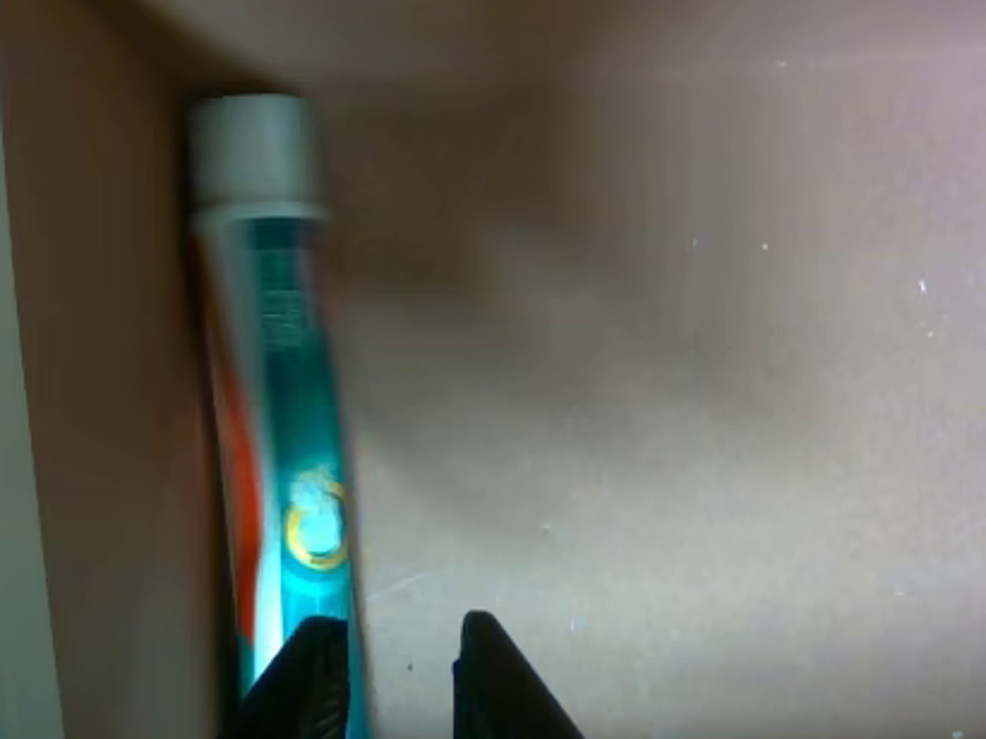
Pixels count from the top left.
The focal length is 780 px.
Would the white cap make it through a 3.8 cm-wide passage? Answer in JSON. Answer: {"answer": true}
